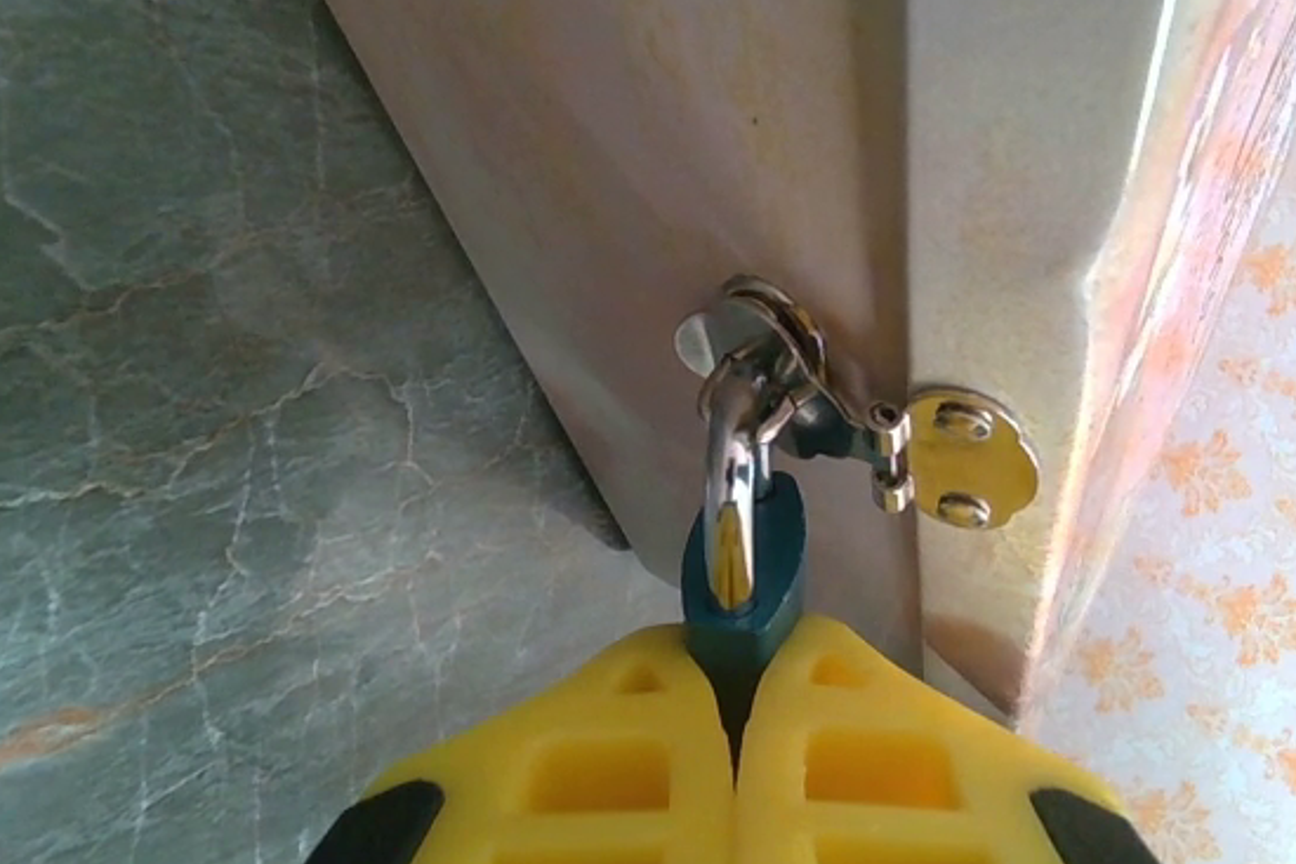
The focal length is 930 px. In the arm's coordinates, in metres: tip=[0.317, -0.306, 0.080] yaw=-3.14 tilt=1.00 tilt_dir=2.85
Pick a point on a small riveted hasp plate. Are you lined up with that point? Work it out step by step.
Small riveted hasp plate: at (964, 455)
Spot straight below the gripper: (320, 428)
Error right in the image ≈ 0.016 m
Error up in the image ≈ 0.028 m, ignoring height (the point only appears below the landing spot because of the viewpoint)
Image right, in the arm's axes = (cos(yaw), sin(yaw)) = (cos(-3.14), sin(-3.14)) = (-1.000, -0.002)
Image up, in the arm's axes = (-sin(yaw), cos(yaw)) = (0.002, -1.000)
Move = error right · image right + error up · image up = 0.016 · (-1.000, -0.002) + 0.028 · (0.002, -1.000) = (-0.016, -0.028) m
Goal = tip + move = (0.317, -0.306) + (-0.016, -0.028) = (0.301, -0.334) m
Distance to move = √((-0.016)² + (-0.028)²) = 0.032 m
Lined up (within 0.02 m)? 0.032 ≥ 0.02, so no
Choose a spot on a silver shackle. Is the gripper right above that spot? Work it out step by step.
Silver shackle: at (729, 455)
Spot straight below the gripper: (320, 428)
Error right in the image ≈ 0.004 m
Error up in the image ≈ 0.029 m, ignoring height (the point only appears below the landing spot because of the viewpoint)
Image right, in the arm's axes = (cos(yaw), sin(yaw)) = (cos(-3.14), sin(-3.14)) = (-1.000, -0.002)
Image up, in the arm's axes = (-sin(yaw), cos(yaw)) = (0.002, -1.000)
Move = error right · image right + error up · image up = 0.004 · (-1.000, -0.002) + 0.029 · (0.002, -1.000) = (-0.004, -0.029) m
Goal = tip + move = (0.317, -0.306) + (-0.004, -0.029) = (0.313, -0.335) m
Distance to move = √((-0.004)² + (-0.029)²) = 0.029 m
Lined up (within 0.02 m)? 0.029 ≥ 0.02, so no
